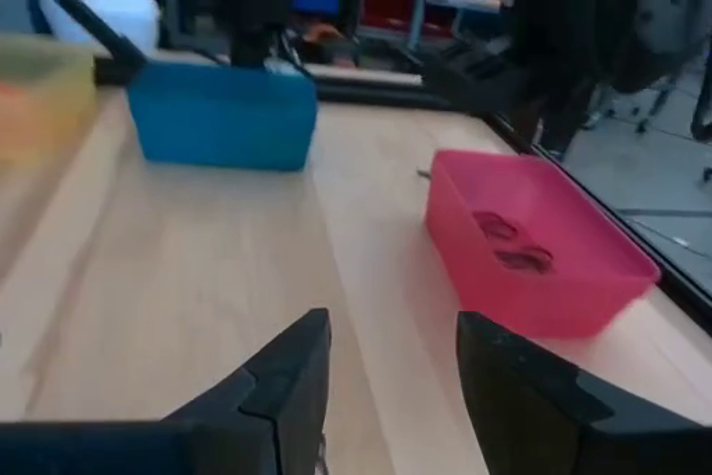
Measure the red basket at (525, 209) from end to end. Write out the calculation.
Physical span ~ 19.5 cm
Endpoints: (433, 160), (602, 328)
Apparent span = sqrt((602 - 433)**2 + (328 - 160)**2) = 238 px
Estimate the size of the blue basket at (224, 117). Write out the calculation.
Physical span ~ 17.3 cm
Endpoints: (131, 109), (313, 123)
Apparent span = sqrt((313 - 131)**2 + (123 - 109)**2) = 183 px
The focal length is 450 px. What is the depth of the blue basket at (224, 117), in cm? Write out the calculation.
Depth = focal length * physical span / apparent span = 450 * 17.3 / 183 = 42.5 cm
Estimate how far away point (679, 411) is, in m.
0.308
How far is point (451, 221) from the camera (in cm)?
37.5
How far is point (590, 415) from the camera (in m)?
0.061
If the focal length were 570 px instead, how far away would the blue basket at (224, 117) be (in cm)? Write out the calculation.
Depth = focal length * physical span / apparent span = 570 * 17.3 / 183 = 53.9 cm
